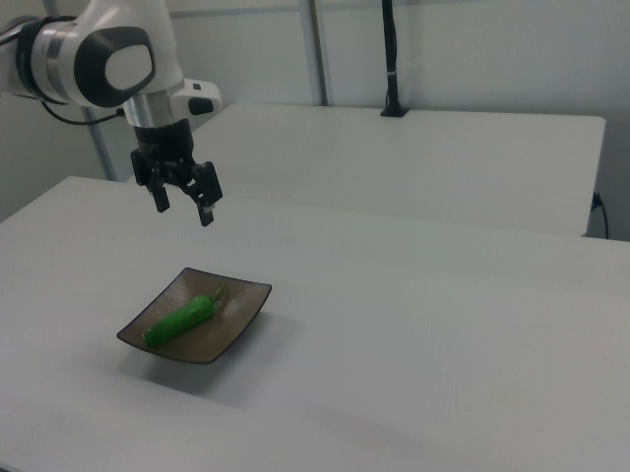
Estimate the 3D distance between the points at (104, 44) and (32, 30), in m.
0.102
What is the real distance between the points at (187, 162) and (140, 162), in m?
0.094
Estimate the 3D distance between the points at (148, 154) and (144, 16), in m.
0.190
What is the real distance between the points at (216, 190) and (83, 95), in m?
0.239
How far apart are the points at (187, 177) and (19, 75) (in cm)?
24.9
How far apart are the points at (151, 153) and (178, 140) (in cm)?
4.3
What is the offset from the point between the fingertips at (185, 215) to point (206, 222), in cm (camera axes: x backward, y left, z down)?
3.2, -3.8, 1.1
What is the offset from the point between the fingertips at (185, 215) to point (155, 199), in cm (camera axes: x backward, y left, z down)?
0.0, 4.7, -2.6
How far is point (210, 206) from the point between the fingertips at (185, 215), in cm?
6.3
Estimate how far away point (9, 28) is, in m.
0.717
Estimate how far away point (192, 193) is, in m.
0.864
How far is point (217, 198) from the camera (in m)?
0.866
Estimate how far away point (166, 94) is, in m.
0.778
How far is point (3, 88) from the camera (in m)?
0.701
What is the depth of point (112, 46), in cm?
67.3
